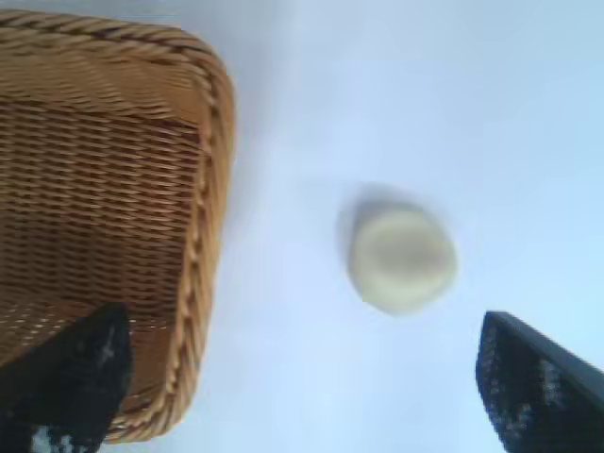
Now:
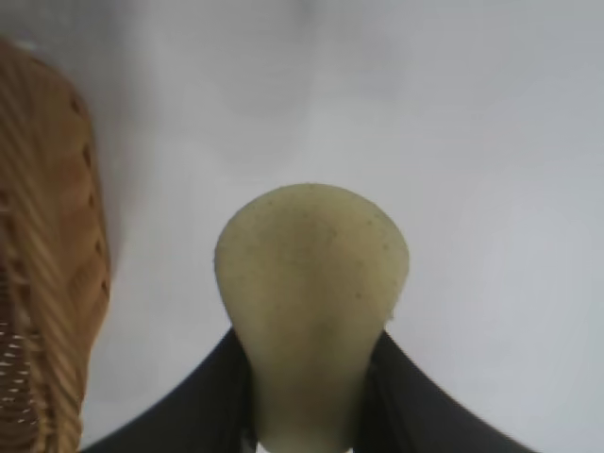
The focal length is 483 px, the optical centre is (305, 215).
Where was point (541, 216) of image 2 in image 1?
[564, 264]
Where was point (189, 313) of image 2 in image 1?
[263, 321]
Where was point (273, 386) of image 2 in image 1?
moved
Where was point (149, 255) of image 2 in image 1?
[238, 266]
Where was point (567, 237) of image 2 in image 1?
[584, 282]
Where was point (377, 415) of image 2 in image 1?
on the gripper
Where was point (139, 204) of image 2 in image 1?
[238, 222]
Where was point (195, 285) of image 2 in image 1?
[273, 296]
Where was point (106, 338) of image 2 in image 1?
hidden
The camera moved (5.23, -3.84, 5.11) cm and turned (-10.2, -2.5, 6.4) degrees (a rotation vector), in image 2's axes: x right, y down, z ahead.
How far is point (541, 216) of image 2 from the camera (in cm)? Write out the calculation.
Same point in image 1: (564, 264)
Lens distortion: small
Without the rotation = (564, 264) rotated by (10.2, 2.5, -6.4) degrees = (592, 147)
Disparity in y = 147 − 216 = -69 px
Pixels from centre = 147 − 215 = -68 px
Depth = (focal length × move down − pixels from centre × move ahead) / disparity = (483 × (-3.84) − (-68) × 5.11) / (-69) = (-1854.72 − (-347.48)) / (-69) = -1507.24 / (-69) = 21.8 cm
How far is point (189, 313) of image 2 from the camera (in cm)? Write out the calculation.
Same point in image 1: (263, 321)
Lens distortion: small
Without the rotation = (263, 321) rotated by (10.2, 2.5, -6.4) degrees = (292, 236)
Disparity in x = 292 − 189 = 103 px
Pixels from centre = 292 − 305 = -13 px
Depth = (focal length × move right − pixels from centre × move ahead) / disparity = (483 × 5.23 − (-13) × 5.11) / 103 = (2526.09 − (-66.43)) / 103 = 2592.52 / 103 = 25.2 cm
